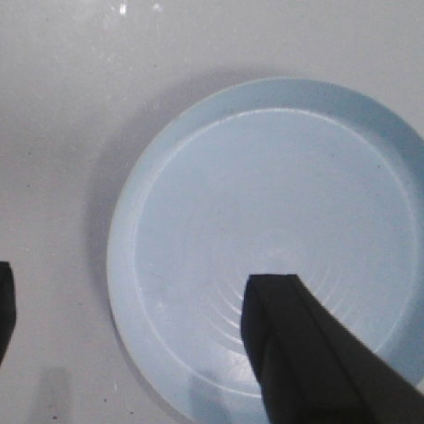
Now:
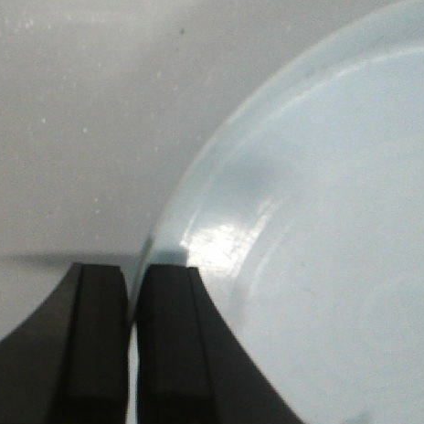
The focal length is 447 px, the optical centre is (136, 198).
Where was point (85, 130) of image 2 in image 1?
[111, 113]
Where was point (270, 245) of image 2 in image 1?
[210, 174]
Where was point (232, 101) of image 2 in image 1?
[182, 99]
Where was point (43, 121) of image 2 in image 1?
[91, 109]
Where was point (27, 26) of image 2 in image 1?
[85, 66]
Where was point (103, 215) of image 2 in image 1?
[120, 157]
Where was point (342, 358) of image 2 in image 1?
[260, 243]
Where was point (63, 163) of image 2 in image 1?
[100, 130]
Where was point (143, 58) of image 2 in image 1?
[138, 79]
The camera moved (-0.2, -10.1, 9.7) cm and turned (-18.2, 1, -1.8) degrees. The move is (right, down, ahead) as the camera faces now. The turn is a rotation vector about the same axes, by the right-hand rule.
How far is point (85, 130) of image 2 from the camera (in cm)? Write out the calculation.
Same point in image 1: (111, 113)
Lens distortion: small
With the camera's turn undone = (111, 113) rotated by (18.2, -1, 1.8) degrees = (105, -51)
Parallax in y = -51 − 130 = -181 px
Pixels from centre = -51 − 198 = -249 px
Depth = (focal length × move down − pixels from centre × move ahead) ÷ parallax = (447 × (-10.1) − (-249) × 9.7) ÷ (-181) = (-4514.7 − (-2415.3)) ÷ (-181) = -2099.4 ÷ (-181) = 11.6 cm
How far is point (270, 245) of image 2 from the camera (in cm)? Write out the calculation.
Same point in image 1: (210, 174)
Lens distortion: small
With the camera's turn undone = (210, 174) rotated by (18.2, -1, 1.8) degrees = (210, 27)
Parallax in y = 27 − 245 = -218 px
Pixels from centre = 27 − 198 = -171 px
Depth = (focal length × move down − pixels from centre × move ahead) ÷ parallax = (447 × (-10.1) − (-171) × 9.7) ÷ (-218) = (-4514.7 − (-1658.7)) ÷ (-218) = -2856 ÷ (-218) = 13.1 cm
